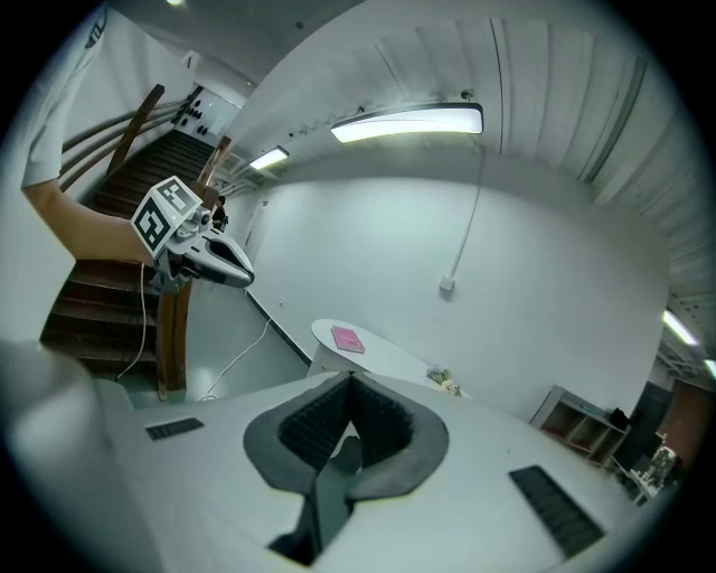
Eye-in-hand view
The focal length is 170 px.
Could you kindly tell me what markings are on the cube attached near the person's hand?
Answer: It has black and white blocky square markers on its faces.
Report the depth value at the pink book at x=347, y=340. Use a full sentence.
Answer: In this image, the depth of the pink book at x=347, y=340 is roughly 0.938 m.
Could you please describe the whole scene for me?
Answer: This is a wide, round fisheye view of an indoor room with white walls, a ridged pale ceiling and bright ceiling lights. A dark wooden staircase is on the left, a white table with a few items stands near the wall, and shelving is on the right. A dark gripper is in the foreground, and an arm with another gripper reaches in from the left.
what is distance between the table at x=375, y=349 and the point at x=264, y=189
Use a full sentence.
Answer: In the real scene, the table at x=375, y=349 and the point at x=264, y=189 are separated by 3.728 m, point to point.
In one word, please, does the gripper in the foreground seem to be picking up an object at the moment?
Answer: No
